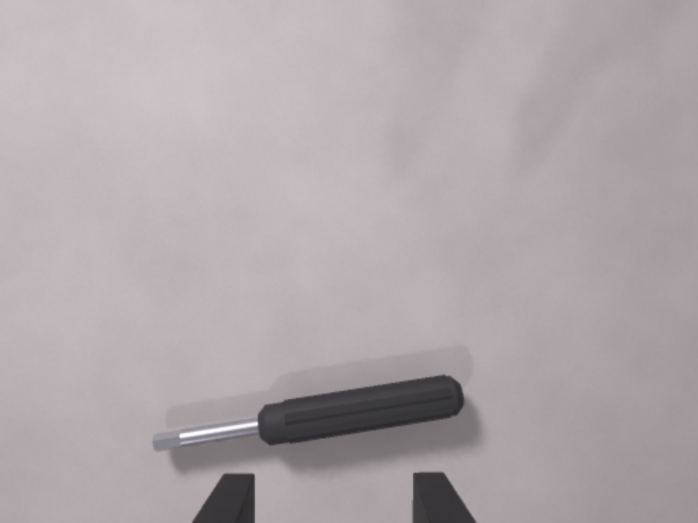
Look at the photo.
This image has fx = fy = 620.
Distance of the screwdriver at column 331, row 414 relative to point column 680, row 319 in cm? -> 14.2 cm
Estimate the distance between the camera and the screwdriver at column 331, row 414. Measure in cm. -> 22.1 cm
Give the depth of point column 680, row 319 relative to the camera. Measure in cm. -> 24.4 cm
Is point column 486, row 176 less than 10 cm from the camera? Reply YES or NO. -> NO
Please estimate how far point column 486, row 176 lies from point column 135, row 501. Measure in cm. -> 18.0 cm
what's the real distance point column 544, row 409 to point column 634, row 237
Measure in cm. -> 7.5 cm
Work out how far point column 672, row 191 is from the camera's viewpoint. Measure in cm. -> 24.3 cm
